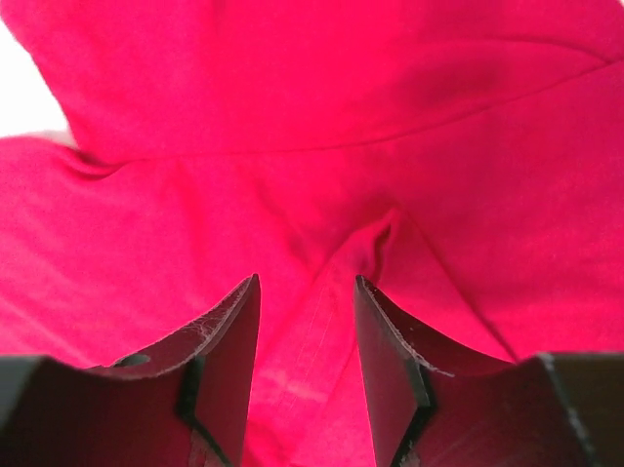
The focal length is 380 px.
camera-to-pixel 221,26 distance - 0.142 m
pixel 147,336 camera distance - 0.219 m
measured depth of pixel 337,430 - 0.192 m
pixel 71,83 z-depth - 0.171 m
